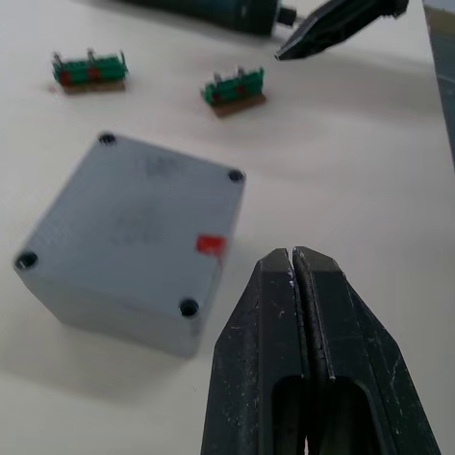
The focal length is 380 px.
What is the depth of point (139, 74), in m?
0.282
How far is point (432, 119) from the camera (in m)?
0.319
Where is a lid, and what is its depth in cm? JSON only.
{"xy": [134, 212], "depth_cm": 15.0}
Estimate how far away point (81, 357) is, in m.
0.169
